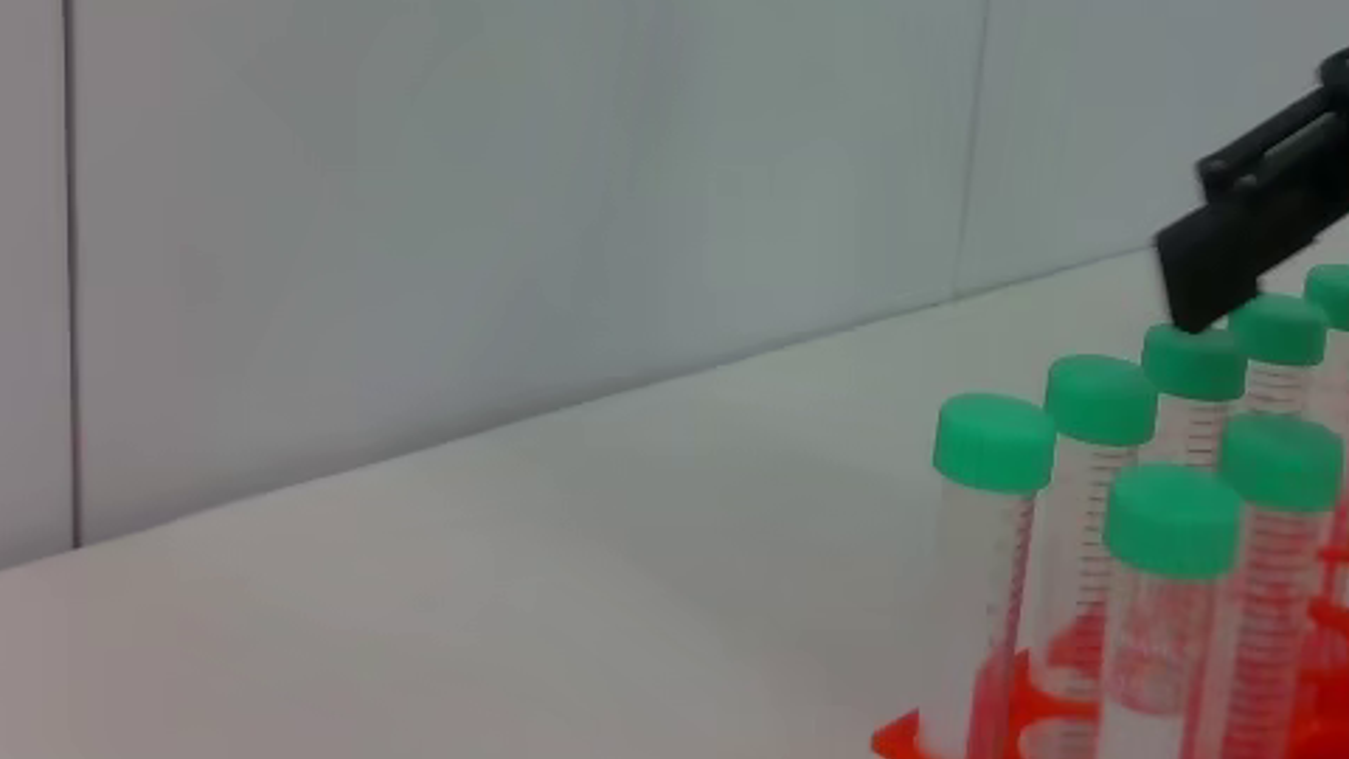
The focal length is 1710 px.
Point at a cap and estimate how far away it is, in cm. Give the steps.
Pixel: (1176, 515)
Opposite edges: (1107, 512), (1238, 531)
Size in the image = √((1238 − 1107)² + (531 − 512)²) = 132 px
Physical size ≈ 2.1 cm
Distance from the camera = focal length × physical size ÷ size in the image = 1710 × 2.1 ÷ 132 = 27.2 cm
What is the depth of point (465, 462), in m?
0.558
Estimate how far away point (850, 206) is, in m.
0.690
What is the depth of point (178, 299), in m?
0.498
